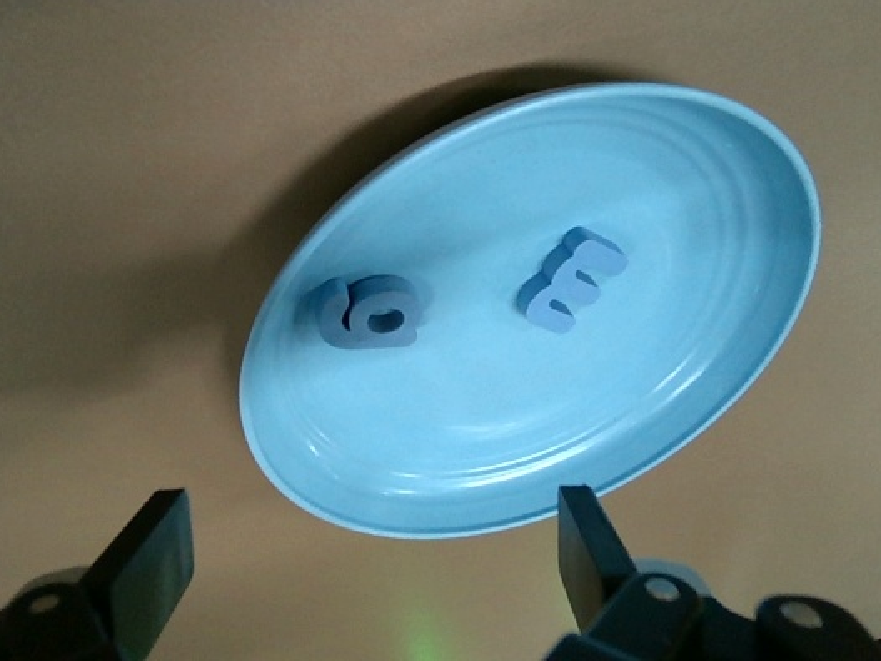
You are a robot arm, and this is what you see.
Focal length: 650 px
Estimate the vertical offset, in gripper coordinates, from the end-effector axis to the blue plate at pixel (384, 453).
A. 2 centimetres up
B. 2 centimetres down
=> B.
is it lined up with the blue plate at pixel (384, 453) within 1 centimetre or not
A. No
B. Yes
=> A.
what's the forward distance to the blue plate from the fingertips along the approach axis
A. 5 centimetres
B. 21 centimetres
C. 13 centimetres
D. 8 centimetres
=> D.
